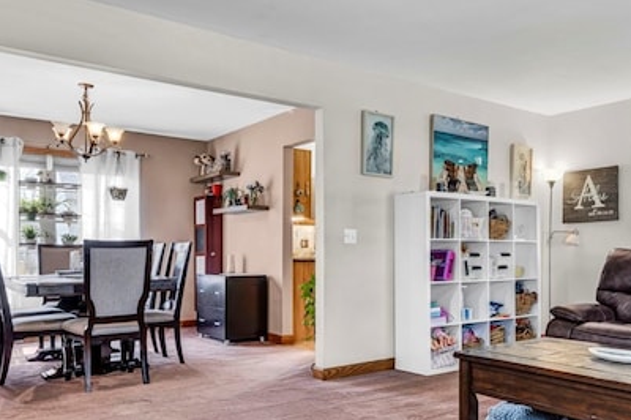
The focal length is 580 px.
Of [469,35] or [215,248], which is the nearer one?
[469,35]

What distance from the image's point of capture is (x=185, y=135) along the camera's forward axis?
8057 mm

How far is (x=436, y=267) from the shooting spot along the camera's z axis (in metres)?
4.82

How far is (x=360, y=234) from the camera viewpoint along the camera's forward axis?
4.79 metres

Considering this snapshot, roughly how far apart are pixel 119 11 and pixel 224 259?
4.18 m

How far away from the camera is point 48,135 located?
292 inches

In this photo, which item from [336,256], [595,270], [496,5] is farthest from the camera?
[595,270]

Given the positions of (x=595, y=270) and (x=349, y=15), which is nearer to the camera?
(x=349, y=15)

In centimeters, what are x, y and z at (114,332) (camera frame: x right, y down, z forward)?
(-148, 92, 448)

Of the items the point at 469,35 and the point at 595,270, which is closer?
the point at 469,35

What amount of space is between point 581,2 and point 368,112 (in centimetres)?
193

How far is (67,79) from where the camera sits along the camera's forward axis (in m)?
5.63

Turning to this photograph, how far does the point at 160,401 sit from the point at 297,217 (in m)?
3.16

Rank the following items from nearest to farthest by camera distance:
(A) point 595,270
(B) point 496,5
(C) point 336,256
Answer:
(B) point 496,5 → (C) point 336,256 → (A) point 595,270

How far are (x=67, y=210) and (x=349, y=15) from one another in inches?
203

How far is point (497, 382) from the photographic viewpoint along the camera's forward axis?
2.57m

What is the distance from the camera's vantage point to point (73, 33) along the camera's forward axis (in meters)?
3.73

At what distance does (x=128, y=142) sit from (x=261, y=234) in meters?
2.29

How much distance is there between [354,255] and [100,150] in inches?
146

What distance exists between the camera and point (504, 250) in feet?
17.6

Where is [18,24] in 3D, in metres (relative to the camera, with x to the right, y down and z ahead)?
(-1.64, -1.02, 3.58)

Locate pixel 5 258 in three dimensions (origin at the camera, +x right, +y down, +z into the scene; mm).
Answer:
(-3445, 567, 6981)

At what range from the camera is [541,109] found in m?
5.97
